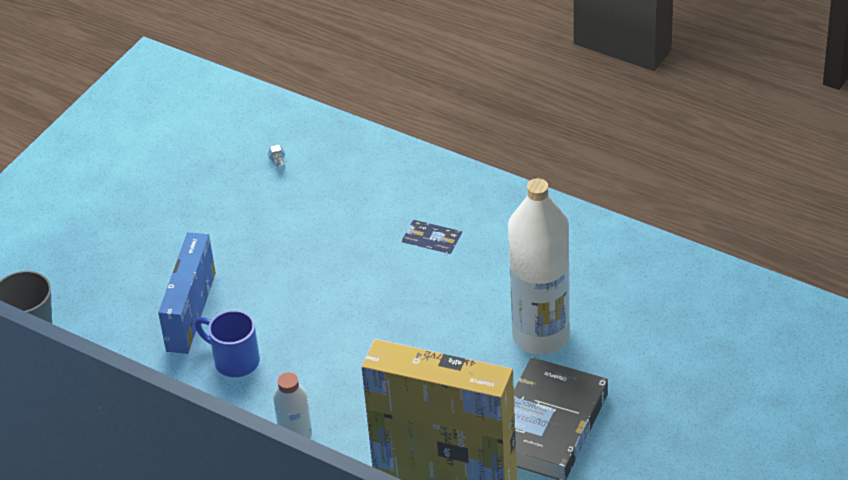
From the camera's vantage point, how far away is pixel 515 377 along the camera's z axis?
10.857ft

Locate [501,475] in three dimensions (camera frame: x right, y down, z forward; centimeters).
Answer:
(10.6, 32.3, 302.5)

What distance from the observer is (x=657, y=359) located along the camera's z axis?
3320 mm

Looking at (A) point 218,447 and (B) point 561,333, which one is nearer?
(A) point 218,447

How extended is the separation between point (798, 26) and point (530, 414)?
1.891 metres

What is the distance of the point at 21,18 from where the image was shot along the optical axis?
16.374 ft

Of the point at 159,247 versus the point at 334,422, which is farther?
the point at 159,247

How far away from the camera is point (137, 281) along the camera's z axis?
11.462ft

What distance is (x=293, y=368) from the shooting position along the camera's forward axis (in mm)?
3345

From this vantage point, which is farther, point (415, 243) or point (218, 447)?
point (415, 243)

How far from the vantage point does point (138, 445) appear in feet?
9.121

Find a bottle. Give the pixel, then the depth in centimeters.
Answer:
[539,272], 321.3 centimeters

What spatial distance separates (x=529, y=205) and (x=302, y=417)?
45.0 centimetres

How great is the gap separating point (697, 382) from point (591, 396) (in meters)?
0.172

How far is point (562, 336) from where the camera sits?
10.925ft

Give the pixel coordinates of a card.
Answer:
(431, 236)

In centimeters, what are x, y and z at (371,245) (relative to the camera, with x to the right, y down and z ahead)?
(-8.4, 0.9, 352.3)

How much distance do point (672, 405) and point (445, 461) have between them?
401 mm

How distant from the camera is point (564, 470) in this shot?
314.6 cm
